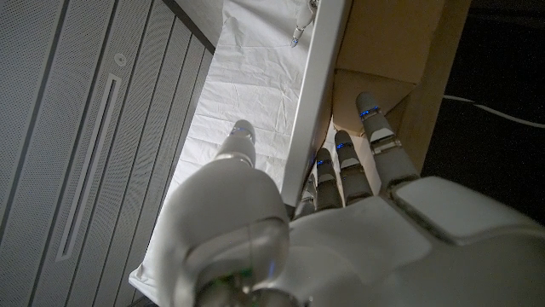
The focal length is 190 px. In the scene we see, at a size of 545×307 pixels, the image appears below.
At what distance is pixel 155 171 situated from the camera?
179.6 cm

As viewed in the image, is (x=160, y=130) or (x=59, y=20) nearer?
(x=59, y=20)

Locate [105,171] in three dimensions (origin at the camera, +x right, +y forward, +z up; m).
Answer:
(-1.235, 1.386, -0.060)

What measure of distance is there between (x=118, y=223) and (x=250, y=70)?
159.5cm

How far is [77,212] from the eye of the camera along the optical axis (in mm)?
1294

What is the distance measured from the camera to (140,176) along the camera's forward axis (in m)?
1.667

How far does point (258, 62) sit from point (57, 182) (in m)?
1.392

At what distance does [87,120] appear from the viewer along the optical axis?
3.980ft

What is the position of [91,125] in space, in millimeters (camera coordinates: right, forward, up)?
(-1194, 1239, 224)

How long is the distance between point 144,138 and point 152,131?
0.292 feet

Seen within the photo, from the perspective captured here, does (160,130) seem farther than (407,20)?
Yes

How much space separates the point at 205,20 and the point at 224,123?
46.84 inches

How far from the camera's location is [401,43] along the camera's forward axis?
0.457 ft

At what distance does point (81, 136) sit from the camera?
1.205m

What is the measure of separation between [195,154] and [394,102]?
1.019 meters

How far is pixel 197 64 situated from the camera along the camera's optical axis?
6.326ft

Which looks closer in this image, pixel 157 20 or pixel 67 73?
pixel 67 73

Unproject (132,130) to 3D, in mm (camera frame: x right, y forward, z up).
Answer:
(-1112, 1489, 232)

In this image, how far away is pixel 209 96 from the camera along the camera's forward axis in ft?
3.501

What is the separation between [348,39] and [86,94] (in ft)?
5.342

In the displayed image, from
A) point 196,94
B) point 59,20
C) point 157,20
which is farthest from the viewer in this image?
point 196,94

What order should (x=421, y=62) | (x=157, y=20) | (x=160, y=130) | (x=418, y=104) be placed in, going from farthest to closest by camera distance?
(x=160, y=130)
(x=157, y=20)
(x=418, y=104)
(x=421, y=62)

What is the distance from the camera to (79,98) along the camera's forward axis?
45.32 inches
